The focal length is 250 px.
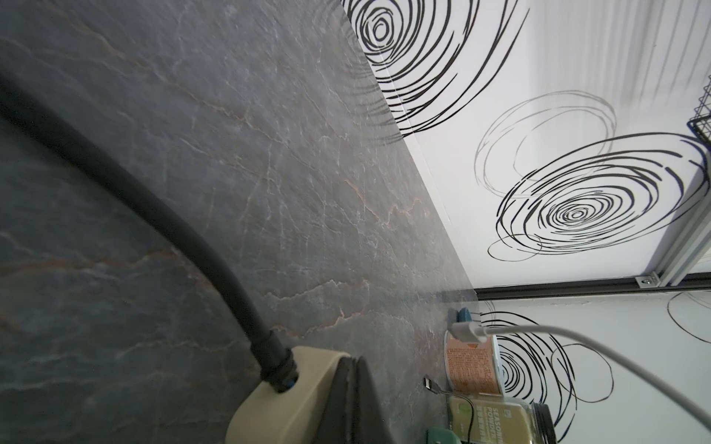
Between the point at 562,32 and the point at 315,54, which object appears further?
the point at 562,32

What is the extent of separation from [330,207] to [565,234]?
623 millimetres

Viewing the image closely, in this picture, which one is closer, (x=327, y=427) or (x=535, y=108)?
(x=327, y=427)

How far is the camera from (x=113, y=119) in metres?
0.08

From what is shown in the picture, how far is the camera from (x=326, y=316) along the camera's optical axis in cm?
14.4

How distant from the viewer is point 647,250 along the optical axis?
554 mm

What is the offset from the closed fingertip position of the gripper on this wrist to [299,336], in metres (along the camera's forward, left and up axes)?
(0.028, 0.027, -0.002)

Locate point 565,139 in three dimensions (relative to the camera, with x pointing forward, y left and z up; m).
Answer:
(0.388, -0.332, 0.125)

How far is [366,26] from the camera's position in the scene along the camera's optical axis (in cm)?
29.9

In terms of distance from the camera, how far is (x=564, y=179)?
44.5 cm

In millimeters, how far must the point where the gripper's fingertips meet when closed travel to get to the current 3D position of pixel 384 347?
115

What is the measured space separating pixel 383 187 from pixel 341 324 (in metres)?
0.14

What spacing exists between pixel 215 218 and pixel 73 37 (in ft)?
0.20

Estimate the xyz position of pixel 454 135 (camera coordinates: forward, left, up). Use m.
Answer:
(0.403, -0.164, 0.135)

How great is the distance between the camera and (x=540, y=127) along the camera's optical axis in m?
0.38

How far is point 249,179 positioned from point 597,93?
45.8 cm

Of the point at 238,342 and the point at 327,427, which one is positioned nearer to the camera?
the point at 327,427

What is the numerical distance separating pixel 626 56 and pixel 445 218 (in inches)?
13.11

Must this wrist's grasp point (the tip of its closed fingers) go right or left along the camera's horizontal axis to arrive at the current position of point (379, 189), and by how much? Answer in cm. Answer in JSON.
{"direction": "right", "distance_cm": 2.6}

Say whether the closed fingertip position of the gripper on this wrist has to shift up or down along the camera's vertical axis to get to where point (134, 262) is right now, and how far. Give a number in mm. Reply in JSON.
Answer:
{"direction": "up", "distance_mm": 40}

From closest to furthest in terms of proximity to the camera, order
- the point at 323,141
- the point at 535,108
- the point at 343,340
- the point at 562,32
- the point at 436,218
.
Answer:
1. the point at 343,340
2. the point at 323,141
3. the point at 562,32
4. the point at 535,108
5. the point at 436,218

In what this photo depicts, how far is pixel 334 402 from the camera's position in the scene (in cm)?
6.9

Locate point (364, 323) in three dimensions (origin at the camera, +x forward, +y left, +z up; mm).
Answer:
(180, -8, -67)

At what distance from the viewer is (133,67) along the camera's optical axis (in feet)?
0.27

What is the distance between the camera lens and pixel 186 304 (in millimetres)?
83

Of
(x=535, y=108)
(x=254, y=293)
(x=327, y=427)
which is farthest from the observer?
(x=535, y=108)

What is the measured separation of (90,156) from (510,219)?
62.6 cm
